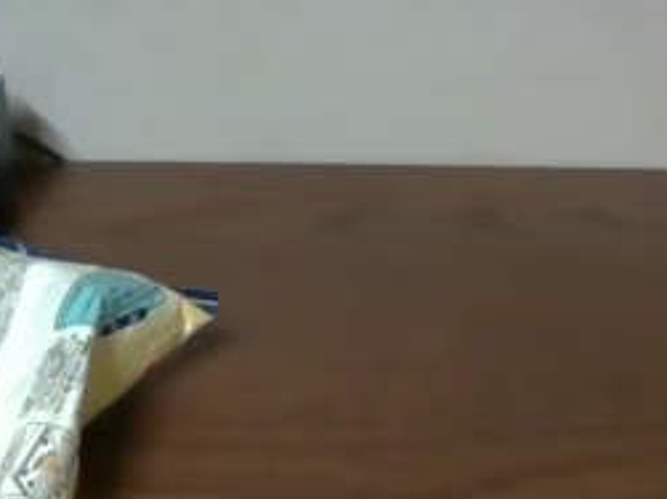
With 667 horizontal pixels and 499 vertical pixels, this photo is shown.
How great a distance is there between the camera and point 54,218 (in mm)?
533

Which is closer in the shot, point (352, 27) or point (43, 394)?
point (43, 394)

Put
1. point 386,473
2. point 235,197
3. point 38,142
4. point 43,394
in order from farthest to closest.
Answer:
point 38,142 → point 235,197 → point 386,473 → point 43,394

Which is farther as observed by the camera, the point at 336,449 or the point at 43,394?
the point at 336,449

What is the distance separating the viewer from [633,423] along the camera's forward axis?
367mm

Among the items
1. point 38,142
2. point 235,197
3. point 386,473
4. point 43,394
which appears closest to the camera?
point 43,394

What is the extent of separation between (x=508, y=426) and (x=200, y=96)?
1.088 ft

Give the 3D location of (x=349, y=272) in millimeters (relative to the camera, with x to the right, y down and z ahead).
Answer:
(8, 13, 479)

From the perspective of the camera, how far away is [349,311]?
0.44m

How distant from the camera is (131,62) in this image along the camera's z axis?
0.58 meters

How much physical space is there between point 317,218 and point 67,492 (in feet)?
0.95

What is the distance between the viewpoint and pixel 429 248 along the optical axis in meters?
0.50

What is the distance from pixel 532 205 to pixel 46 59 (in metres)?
0.34

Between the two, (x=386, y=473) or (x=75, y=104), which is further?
(x=75, y=104)

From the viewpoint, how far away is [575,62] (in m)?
0.57

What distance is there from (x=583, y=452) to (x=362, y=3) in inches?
12.89

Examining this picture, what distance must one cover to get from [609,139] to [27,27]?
398 mm

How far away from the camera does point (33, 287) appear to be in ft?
1.15

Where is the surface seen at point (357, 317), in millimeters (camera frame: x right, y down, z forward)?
(12, 35, 439)

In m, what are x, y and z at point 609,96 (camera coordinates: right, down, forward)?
(0.182, -0.100, 0.585)

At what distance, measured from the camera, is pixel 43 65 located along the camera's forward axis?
58.2cm

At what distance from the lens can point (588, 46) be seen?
1.869 ft

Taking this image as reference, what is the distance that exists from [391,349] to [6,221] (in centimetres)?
26.6
